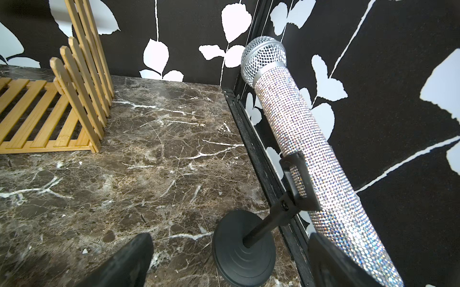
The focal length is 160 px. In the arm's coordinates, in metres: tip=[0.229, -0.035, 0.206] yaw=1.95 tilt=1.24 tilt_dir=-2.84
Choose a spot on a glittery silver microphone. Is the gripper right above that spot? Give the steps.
Glittery silver microphone: at (342, 222)
Where the gripper would land: (199, 284)
Error right in the picture ~ 0.086 m
Error up in the picture ~ 0.015 m
Picture right, in the arm's axes = (cos(yaw), sin(yaw)) = (cos(1.95), sin(1.95)) = (-0.370, 0.929)
Picture up, in the arm's axes = (-sin(yaw), cos(yaw)) = (-0.929, -0.370)
Move = error right * picture right + error up * picture up = 0.086 * (-0.370, 0.929) + 0.015 * (-0.929, -0.370) = (-0.046, 0.074) m
Goal = tip + move = (0.229, -0.035) + (-0.046, 0.074) = (0.183, 0.039) m
Length of the move = sqrt((-0.046)**2 + 0.074**2) = 0.087 m
Lined up (within 0.02 m)? 0.087 >= 0.02, so no
